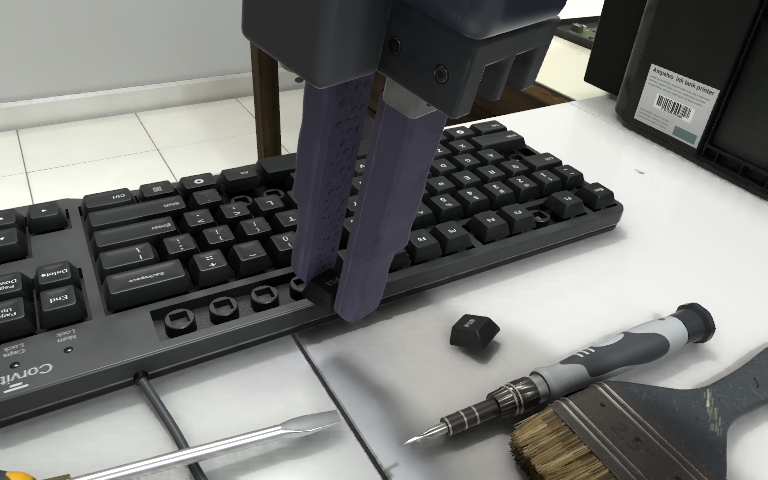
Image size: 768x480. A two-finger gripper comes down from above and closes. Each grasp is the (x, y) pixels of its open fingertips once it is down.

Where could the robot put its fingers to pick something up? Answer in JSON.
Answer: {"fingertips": [[435, 318], [512, 358]]}

